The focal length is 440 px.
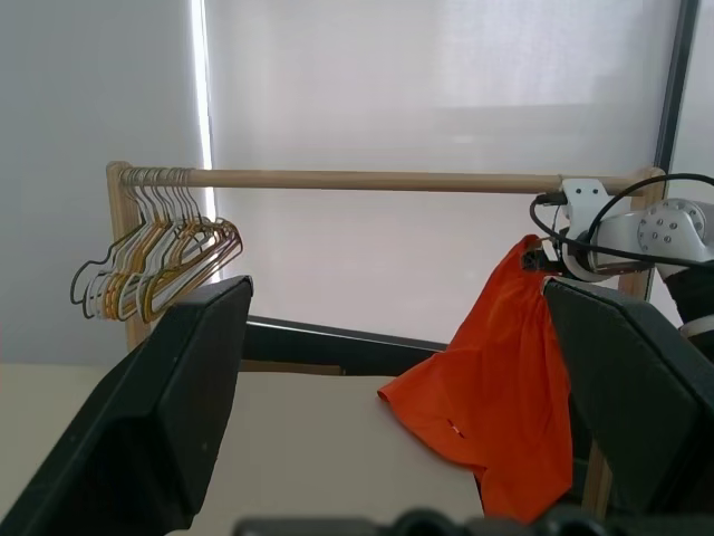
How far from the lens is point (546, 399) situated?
55.3cm

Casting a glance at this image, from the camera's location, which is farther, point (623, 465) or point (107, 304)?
point (107, 304)

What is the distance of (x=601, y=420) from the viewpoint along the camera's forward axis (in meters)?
0.083

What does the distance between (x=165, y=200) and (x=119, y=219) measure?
8.2 centimetres

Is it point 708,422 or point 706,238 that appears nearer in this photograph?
point 708,422

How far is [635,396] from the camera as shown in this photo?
2.86 inches

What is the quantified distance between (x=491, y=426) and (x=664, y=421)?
57.4 cm

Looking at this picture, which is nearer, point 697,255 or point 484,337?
point 697,255

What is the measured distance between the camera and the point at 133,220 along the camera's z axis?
72.6 centimetres

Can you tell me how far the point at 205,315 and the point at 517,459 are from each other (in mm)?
568

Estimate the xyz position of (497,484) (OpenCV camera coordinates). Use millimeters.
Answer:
(170, 257, 516)

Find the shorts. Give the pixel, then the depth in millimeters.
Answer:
(491, 391), 608 millimeters

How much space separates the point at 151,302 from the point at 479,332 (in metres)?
0.473

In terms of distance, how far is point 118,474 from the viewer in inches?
2.42

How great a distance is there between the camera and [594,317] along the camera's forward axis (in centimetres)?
8.5

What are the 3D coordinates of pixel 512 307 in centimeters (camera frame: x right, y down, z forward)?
(21.0, 5.3, 58.2)

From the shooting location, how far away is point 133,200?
0.716m

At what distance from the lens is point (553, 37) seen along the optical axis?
100.2 cm
